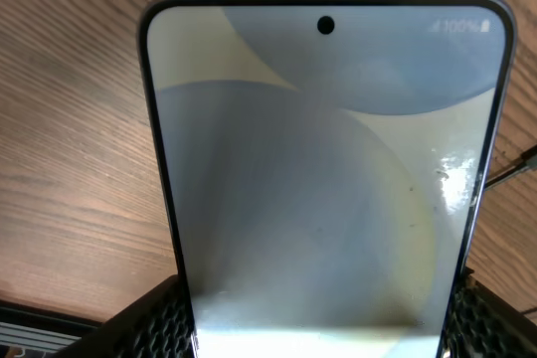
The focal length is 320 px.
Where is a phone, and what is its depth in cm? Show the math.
Location: (325, 103)
Edges: (161, 178), (483, 178)
Apparent size = 483 - 161 = 322 px
Physical size ≈ 7.2 cm
Depth = focal length × physical size / apparent size = 320 × 7.2 / 322 = 7.2 cm
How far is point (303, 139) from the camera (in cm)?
6.8
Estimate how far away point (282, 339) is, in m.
0.091
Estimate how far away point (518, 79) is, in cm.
17.8
